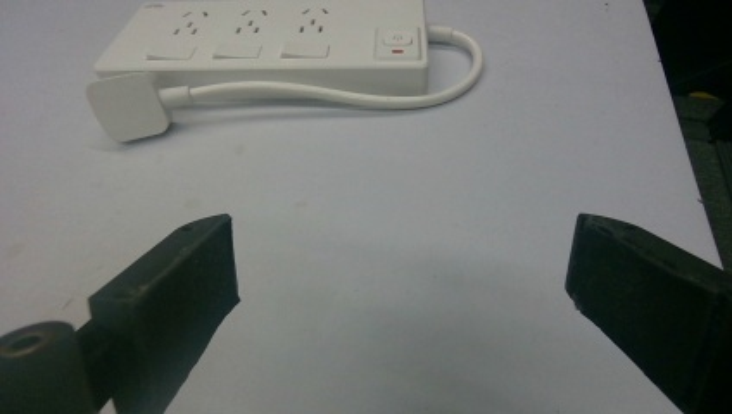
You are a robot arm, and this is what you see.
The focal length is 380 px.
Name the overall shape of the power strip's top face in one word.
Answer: Rectangular
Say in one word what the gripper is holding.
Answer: Nothing
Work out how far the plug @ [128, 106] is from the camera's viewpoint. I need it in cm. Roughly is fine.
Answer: about 22cm
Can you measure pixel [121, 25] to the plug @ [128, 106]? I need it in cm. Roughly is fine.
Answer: about 16cm
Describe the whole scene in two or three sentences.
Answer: A white power strip with three outlets, each with its own switch, sits near the far edge of a pale tabletop, its short white cord curling around in front of it to a plug. Two dark gripper jaws reach in from the lower left and lower right, with bare table between them. Beyond the right edge of the table, the background is dark.
